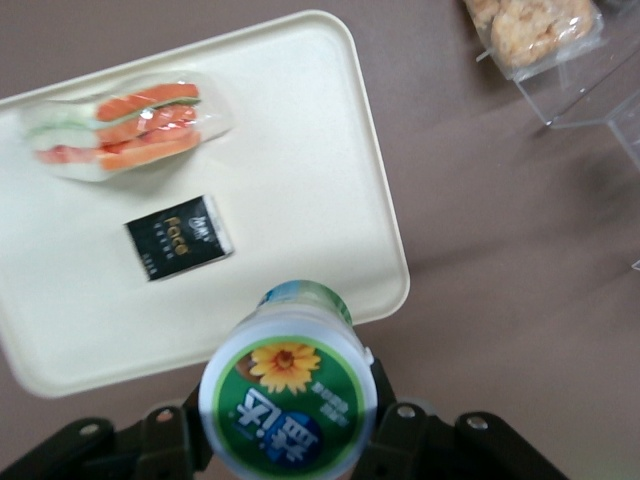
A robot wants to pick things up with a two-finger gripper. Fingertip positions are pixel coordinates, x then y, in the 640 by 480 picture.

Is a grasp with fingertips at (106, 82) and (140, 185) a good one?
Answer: Yes

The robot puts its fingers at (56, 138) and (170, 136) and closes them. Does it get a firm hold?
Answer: No

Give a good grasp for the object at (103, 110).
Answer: [[76, 81], [105, 198]]

